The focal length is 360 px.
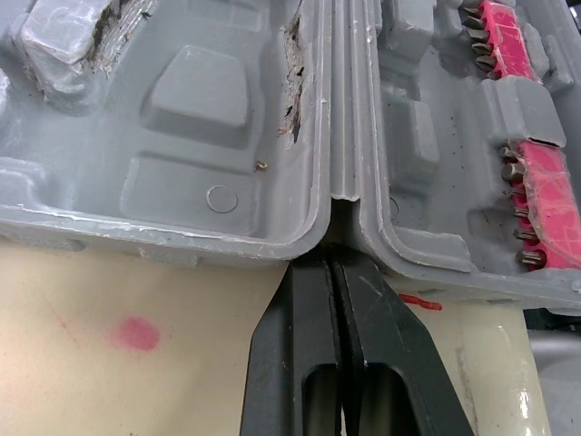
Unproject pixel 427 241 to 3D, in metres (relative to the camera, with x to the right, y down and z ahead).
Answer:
(0.032, 0.005, 0.085)

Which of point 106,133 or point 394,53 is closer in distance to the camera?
point 106,133

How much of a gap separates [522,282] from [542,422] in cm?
6.1

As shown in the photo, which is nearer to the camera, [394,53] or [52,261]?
[52,261]

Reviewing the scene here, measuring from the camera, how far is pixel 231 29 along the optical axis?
12.6 centimetres

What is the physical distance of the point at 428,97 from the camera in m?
0.14

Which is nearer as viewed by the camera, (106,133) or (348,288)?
(348,288)

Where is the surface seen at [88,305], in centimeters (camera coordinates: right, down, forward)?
(-5.2, 2.2, 9.0)

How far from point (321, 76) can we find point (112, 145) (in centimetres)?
6.0

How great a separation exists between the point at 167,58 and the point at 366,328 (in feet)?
0.33

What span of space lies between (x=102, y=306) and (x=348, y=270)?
0.06m

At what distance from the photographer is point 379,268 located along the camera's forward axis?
0.274ft

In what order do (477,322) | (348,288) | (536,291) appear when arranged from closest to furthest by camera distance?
(348,288), (536,291), (477,322)

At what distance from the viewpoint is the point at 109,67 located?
0.333ft

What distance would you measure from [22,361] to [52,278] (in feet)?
0.07

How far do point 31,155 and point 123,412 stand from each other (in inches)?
2.65

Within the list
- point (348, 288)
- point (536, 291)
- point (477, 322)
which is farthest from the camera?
point (477, 322)

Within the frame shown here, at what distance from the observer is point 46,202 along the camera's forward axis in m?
0.07

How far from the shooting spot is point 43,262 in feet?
0.30

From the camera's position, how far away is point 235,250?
0.07 metres

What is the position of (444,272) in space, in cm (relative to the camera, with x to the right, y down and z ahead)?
(3.5, 1.2, 8.2)

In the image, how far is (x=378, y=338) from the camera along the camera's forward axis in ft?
0.20

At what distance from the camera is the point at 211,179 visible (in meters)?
0.10
